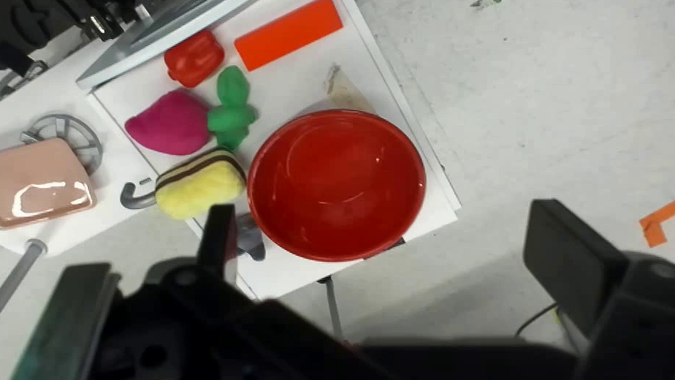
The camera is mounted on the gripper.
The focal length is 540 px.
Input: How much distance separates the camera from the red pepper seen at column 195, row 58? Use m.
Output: 0.436 m
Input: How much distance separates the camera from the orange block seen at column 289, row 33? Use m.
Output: 0.450 m
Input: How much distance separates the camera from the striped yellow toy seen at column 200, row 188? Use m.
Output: 0.486 m
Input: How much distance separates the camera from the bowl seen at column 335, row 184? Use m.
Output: 0.535 m
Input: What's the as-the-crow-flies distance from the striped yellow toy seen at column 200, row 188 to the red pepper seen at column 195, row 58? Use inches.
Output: 4.7 in
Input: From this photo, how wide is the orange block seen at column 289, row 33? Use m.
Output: 0.031 m
